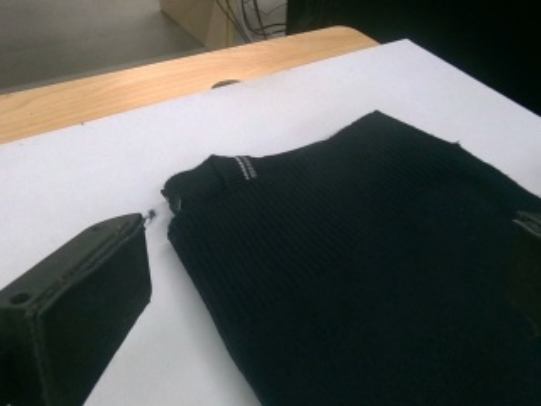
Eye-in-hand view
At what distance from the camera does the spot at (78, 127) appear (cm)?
about 27.8 centimetres

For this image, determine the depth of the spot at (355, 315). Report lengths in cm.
about 18.5 centimetres

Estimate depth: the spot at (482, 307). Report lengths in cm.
about 20.0 centimetres

